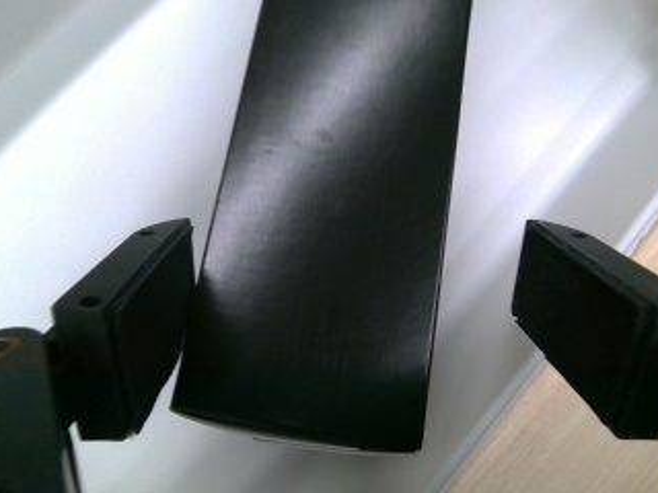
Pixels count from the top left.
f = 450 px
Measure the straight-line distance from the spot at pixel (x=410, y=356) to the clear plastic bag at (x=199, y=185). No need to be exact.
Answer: I can't answer that: there isn't a clear plastic bag in the photo.
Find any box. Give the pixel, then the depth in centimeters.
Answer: (x=344, y=206), 10 centimetres
